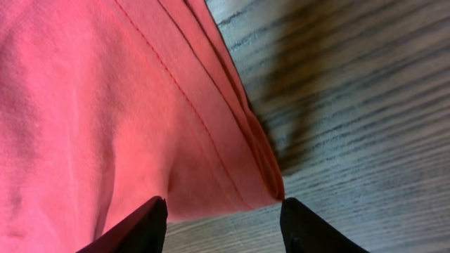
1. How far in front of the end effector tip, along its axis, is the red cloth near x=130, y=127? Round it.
2 centimeters
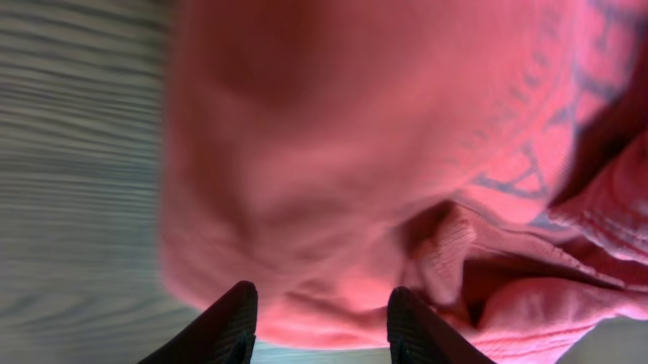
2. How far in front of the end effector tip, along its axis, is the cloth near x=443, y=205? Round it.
7 centimeters
